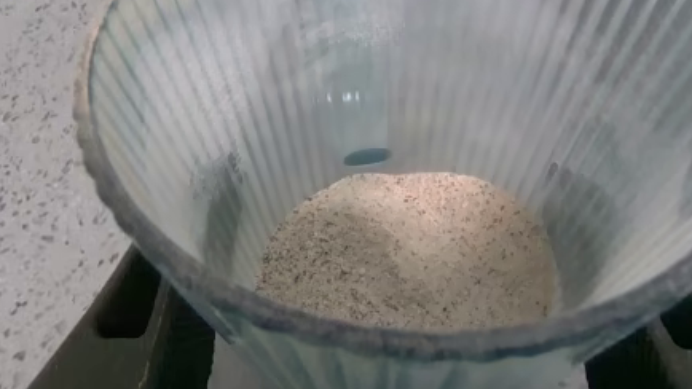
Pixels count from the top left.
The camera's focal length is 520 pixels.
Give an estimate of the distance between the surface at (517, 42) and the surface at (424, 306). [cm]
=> 7.5 centimetres.
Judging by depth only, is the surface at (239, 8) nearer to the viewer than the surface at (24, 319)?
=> Yes.
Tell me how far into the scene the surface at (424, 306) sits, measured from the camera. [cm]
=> 14.7 centimetres.
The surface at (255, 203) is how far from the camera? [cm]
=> 14.5 centimetres.
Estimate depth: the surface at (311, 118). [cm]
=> 14.6 centimetres.
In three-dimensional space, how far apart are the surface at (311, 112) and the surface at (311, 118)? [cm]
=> 0.2 centimetres.
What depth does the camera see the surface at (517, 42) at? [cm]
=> 12.5 centimetres.
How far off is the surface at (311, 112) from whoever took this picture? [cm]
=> 14.5 centimetres.
